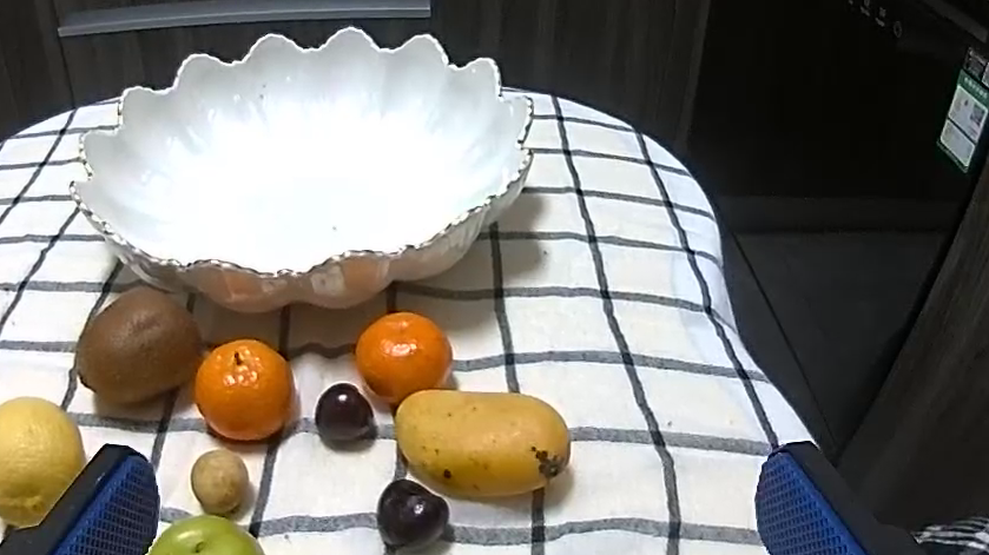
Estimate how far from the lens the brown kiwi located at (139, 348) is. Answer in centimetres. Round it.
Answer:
31
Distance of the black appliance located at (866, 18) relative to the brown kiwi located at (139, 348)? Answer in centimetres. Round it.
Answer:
63
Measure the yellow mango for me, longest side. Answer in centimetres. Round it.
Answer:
7
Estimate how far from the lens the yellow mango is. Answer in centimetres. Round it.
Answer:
29
